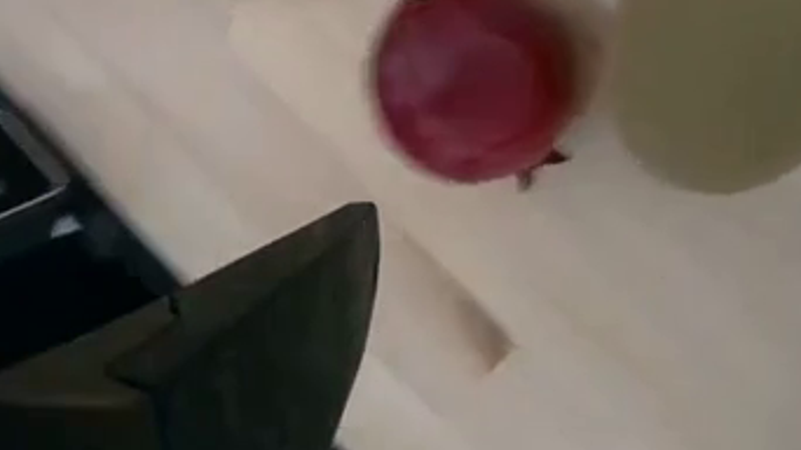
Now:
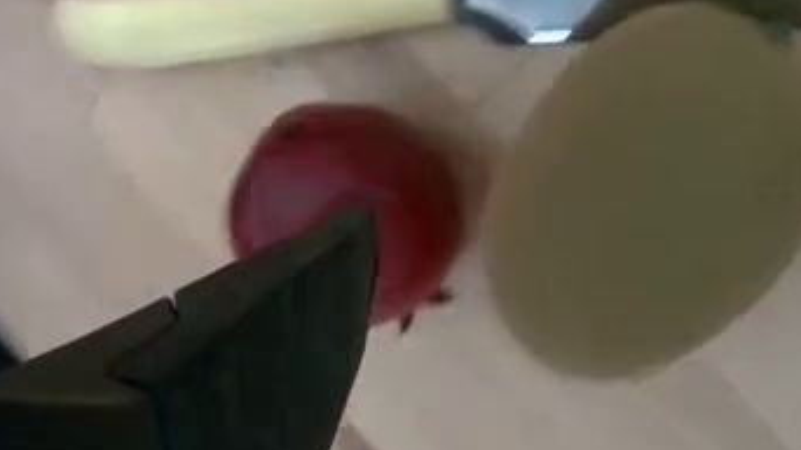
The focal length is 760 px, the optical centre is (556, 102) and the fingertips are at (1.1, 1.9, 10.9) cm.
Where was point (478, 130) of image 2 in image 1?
out of view
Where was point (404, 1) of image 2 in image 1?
out of view
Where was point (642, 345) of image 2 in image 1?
[746, 162]
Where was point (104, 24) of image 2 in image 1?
out of view
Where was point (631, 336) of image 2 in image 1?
[737, 155]
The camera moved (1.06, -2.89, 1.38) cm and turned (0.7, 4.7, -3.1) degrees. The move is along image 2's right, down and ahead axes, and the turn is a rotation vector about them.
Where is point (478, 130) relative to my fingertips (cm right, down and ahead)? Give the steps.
Same point in image 1: out of view, so can't triangulate
Depth by eye ≈ 17.2 cm
Right of the camera = (x - centre x) · depth / focal length = (478 - 556) · 17.2 / 760 = -1.8 cm
Down from the camera = (y - centre y) · depth / focal length = (130 - 102) · 17.2 / 760 = 0.6 cm
From the fingertips = (right, down, depth) - fingertips = (-1.8, 0.6, 17.2) - (1.1, 1.9, 10.9) = (-2.9, -1.3, 6.3) cm
If I closed now, would that point be between the fingertips? no
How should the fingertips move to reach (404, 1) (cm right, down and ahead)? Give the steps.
Same point in image 1: out of view, so can't triangulate
Depth by eye ≈ 16.2 cm
Right of the camera = (x - centre x) · depth / focal length = (404 - 556) · 16.2 / 760 = -3.2 cm
Down from the camera = (y - centre y) · depth / focal length = (1 - 102) · 16.2 / 760 = -2.2 cm
From the fingertips = (right, down, depth) - fingertips = (-3.2, -2.2, 16.2) - (1.1, 1.9, 10.9) = (-4.3, -4.1, 5.3) cm
If I closed now, would that point be between the fingertips? no
